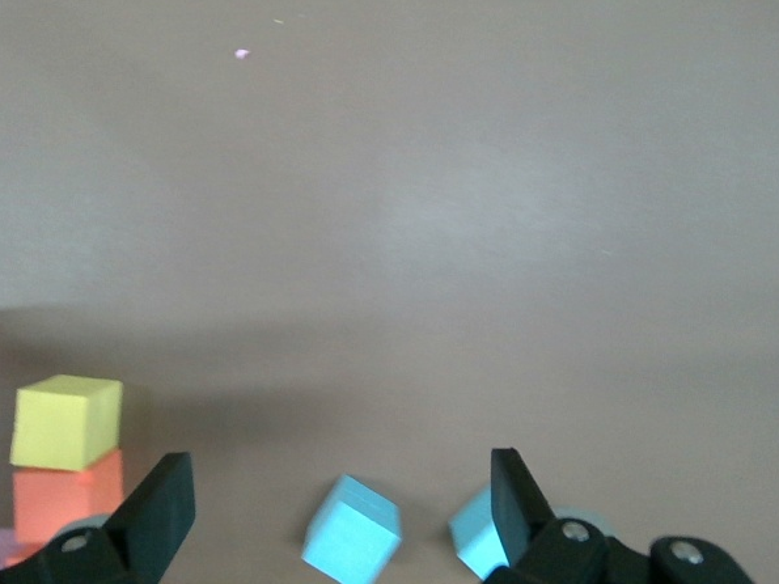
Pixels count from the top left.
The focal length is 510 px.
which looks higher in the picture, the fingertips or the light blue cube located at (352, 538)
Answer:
The fingertips.
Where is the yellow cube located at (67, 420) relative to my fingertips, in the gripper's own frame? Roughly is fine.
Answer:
24 cm left, then 9 cm down, then 25 cm forward.
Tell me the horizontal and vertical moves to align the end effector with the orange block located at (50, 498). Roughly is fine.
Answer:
26 cm left, then 16 cm down.
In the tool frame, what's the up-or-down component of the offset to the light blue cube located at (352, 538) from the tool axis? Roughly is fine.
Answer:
20 cm down.
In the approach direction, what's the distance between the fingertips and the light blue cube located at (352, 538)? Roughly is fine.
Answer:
~24 cm.
